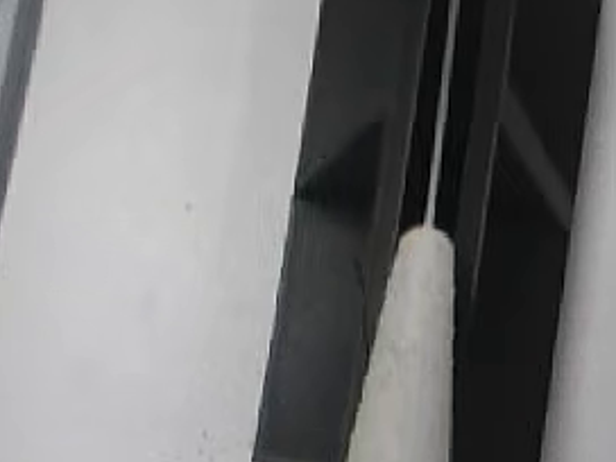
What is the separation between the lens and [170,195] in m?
0.323

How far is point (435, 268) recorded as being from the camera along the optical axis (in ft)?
0.582

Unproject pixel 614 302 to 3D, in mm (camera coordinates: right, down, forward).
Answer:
(85, 20, 307)

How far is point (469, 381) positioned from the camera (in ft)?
0.997

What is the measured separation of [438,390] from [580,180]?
0.152 metres

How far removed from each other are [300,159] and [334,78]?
0.025 meters

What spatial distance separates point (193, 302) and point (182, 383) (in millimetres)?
23

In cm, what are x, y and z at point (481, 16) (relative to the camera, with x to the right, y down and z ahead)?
(3.0, -3.7, 19.3)

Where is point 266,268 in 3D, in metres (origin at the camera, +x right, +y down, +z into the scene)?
(-0.012, 0.011, 0.318)

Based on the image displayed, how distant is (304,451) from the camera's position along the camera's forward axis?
1.007ft

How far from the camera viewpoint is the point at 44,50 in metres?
0.331

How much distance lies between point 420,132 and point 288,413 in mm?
136

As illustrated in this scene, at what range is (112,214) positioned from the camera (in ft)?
1.062

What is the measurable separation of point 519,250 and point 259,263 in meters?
0.074

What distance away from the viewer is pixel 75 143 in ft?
1.073

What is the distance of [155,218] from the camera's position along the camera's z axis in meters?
0.322

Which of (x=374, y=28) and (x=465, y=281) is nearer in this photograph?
(x=465, y=281)

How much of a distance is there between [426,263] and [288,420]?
0.142 meters

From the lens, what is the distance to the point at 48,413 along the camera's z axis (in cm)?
31.9

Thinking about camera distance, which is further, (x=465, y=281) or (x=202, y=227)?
(x=202, y=227)
